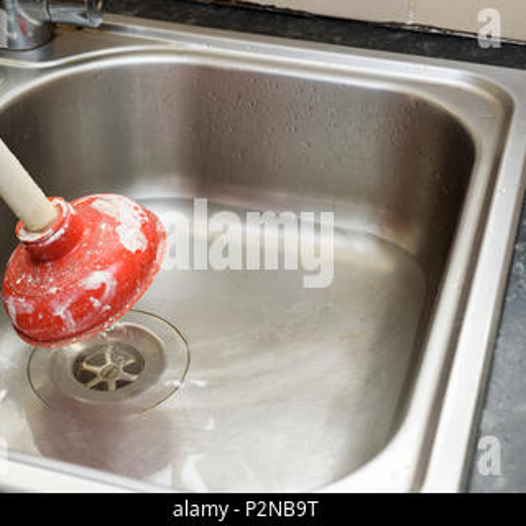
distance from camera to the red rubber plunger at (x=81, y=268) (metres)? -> Around 0.622 m.
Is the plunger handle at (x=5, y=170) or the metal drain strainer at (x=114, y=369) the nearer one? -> The plunger handle is the nearer one.
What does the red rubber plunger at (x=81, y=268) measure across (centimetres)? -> 8.9 cm
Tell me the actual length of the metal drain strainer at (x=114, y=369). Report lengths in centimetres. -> Best guess, 9.1 cm.
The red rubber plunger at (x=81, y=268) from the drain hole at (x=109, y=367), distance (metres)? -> Close to 0.113 m.
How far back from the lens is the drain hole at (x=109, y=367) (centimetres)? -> Around 71.9 cm.
